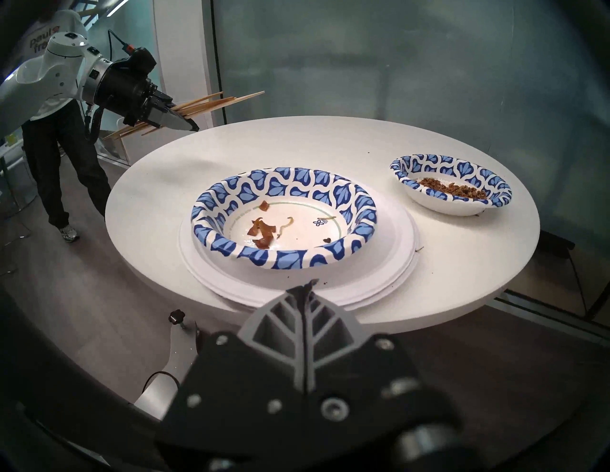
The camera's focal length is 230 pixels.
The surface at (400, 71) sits 31 inches from the camera.
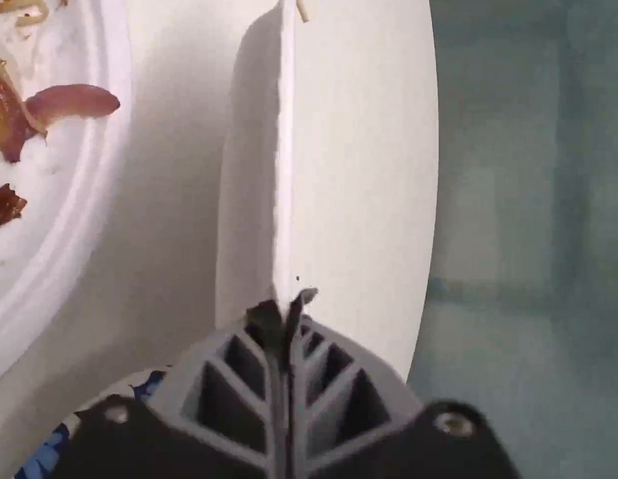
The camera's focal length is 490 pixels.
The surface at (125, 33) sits 8 inches from the camera.
